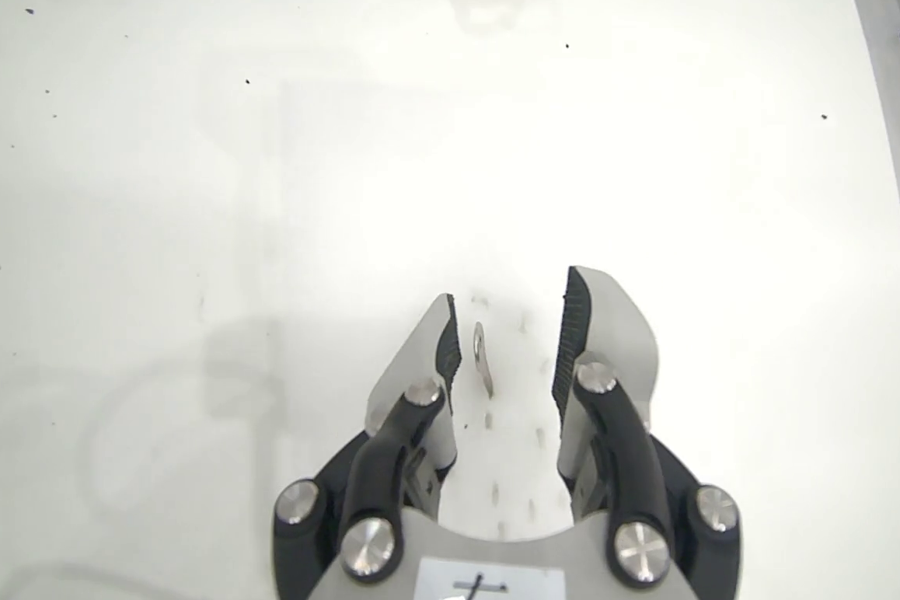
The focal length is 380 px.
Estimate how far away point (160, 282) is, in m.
0.13
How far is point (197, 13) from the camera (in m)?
0.14
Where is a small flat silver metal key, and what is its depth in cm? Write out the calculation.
Position in the image: (483, 359)
Edge pixels: (475, 324), (488, 398)
Span in the image = sqrt((488 - 475)^2 + (398 - 324)^2) = 75 px
Real span: about 3.1 cm
Distance = focal length * real span / span in the image = 380 * 3.1 / 75 = 15.7 cm
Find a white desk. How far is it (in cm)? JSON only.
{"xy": [690, 137], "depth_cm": 19.9}
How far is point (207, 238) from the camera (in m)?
0.14
